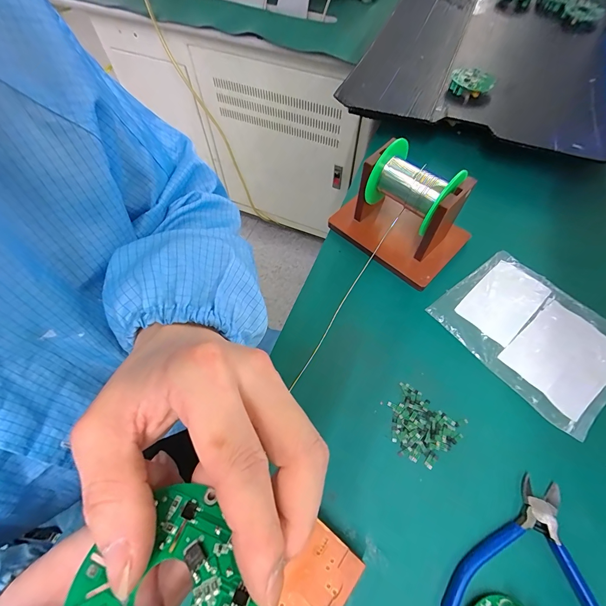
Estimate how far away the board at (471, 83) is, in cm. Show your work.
Edges: (449, 85), (494, 85)
Physical size ≈ 6.9 cm
Apparent size = 494 − 449 = 45 px
Focal length ≈ 310 px
Distance from the camera = focal length × physical size ÷ apparent size = 310 × 6.9 ÷ 45 = 47.5 cm
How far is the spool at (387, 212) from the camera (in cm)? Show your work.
Edges: (363, 164), (468, 240)
Physical size ≈ 14.1 cm
Apparent size = √((468 − 363)² + (240 − 164)²) = 130 px
Distance from the camera = focal length × physical size ÷ apparent size = 310 × 14.1 ÷ 130 = 33.6 cm
